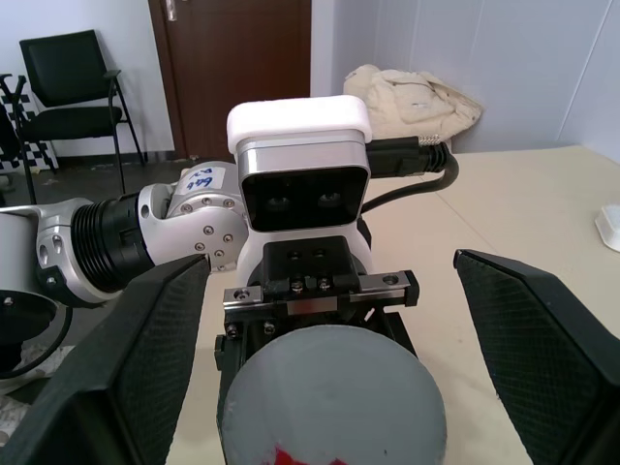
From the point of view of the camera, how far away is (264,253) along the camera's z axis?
0.146 metres

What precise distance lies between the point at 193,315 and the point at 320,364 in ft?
0.103

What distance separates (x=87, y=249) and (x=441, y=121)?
3.392ft

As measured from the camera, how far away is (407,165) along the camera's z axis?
15.3 cm

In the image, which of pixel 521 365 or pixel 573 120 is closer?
pixel 521 365

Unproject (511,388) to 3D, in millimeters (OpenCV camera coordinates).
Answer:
(42, 32, 77)

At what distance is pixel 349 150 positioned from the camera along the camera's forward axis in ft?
0.393

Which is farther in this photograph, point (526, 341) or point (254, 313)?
point (254, 313)

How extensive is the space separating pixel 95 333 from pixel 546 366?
0.253ft

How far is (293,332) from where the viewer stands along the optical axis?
10.1 cm

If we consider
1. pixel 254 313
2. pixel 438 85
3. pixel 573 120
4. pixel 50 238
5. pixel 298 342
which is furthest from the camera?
pixel 438 85

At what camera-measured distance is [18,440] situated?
49 millimetres

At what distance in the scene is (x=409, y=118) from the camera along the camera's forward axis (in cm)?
107.4

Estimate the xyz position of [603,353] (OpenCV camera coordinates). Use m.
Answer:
(0.046, 0.019, 0.059)

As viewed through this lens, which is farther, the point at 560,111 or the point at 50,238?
the point at 560,111

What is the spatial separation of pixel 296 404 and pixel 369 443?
0.017 metres

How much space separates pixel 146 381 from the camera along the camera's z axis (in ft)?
0.211

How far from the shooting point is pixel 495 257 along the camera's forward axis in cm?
9.1

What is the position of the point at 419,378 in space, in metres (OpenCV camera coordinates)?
(0.028, 0.036, 0.092)

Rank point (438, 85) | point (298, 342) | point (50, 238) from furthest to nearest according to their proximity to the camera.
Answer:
point (438, 85), point (50, 238), point (298, 342)

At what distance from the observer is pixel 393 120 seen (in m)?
1.097

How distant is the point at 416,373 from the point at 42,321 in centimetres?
22.3
